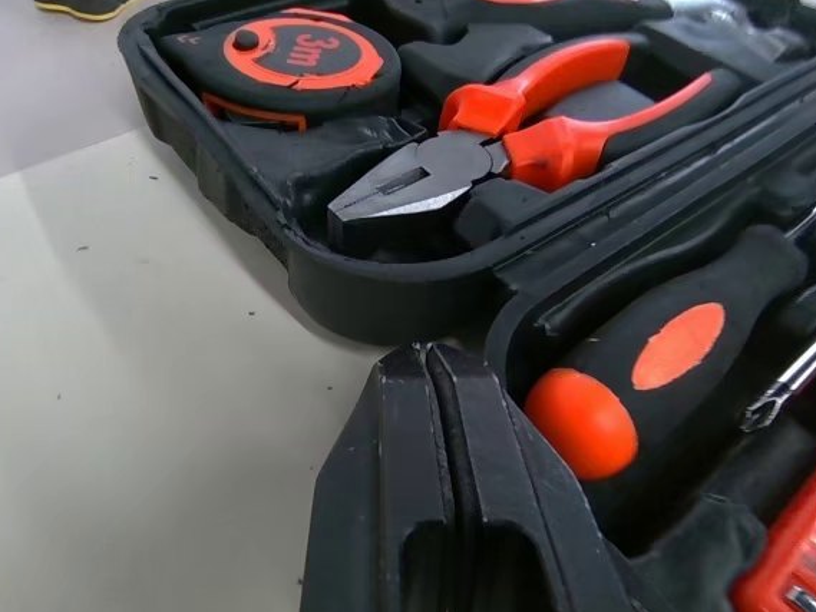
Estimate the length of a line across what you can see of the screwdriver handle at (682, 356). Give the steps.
True size ~ 2.1 cm
Edge pixels: (635, 301), (711, 389)
Size in pixels = sqrt((711 - 635)**2 + (389 - 301)**2) = 116 px
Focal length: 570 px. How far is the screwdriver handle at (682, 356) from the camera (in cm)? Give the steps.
Depth = focal length * true size / size in pixels = 570 * 2.1 / 116 = 10.3 cm
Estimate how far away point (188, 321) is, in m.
0.130
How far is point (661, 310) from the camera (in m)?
0.108
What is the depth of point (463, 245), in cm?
12.9
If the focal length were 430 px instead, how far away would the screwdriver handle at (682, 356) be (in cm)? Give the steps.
Depth = focal length * true size / size in pixels = 430 * 2.1 / 116 = 7.8 cm
